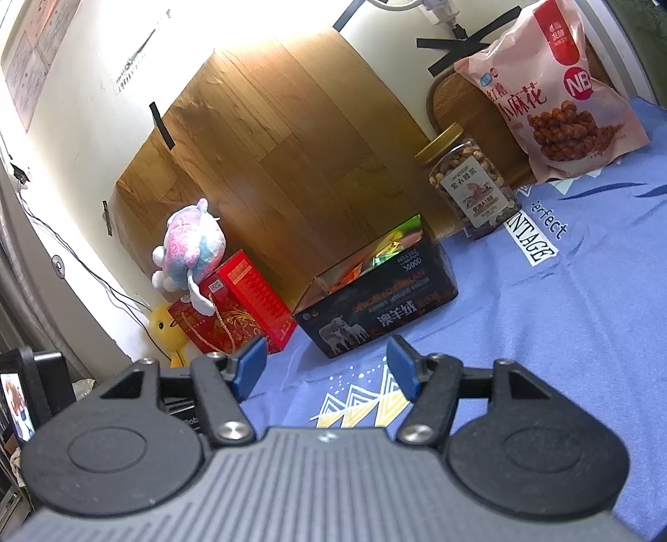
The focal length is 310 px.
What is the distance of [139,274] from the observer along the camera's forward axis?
0.771 metres

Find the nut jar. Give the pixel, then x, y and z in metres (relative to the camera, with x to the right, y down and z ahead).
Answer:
(471, 183), at (0.198, -0.119, 0.382)

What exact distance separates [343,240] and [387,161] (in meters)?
0.172

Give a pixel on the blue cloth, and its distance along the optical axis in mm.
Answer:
(562, 317), 194 mm

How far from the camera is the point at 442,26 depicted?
1.189 feet

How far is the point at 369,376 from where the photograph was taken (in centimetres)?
32.9

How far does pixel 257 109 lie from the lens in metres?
0.489

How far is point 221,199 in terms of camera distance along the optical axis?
60.2cm

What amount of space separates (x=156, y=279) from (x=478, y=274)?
0.614 m

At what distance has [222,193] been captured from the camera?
594 mm

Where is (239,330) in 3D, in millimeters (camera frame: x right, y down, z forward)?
(-170, 117, 582)

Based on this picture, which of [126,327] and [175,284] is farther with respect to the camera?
[126,327]

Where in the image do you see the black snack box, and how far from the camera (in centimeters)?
(376, 311), 37.2 centimeters

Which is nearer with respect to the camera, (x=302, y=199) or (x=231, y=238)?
(x=302, y=199)

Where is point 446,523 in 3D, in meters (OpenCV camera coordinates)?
(0.018, 0.037, 0.032)

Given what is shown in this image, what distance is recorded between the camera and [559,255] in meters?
0.241

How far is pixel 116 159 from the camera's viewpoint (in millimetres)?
612

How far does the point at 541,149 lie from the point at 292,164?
0.413 meters

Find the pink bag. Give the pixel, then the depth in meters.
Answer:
[550, 88], 0.261 meters

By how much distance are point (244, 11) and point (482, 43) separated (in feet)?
1.374

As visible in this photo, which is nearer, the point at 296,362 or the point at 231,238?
the point at 296,362
